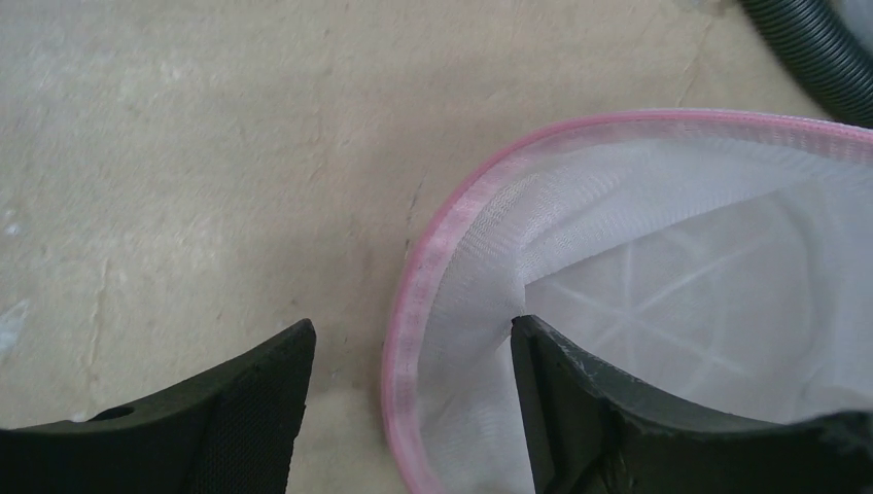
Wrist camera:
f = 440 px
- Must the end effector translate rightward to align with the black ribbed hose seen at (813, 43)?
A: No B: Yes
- B
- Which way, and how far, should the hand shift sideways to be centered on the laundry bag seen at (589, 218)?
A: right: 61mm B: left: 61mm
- A
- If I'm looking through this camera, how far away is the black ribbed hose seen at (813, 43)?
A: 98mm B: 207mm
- B
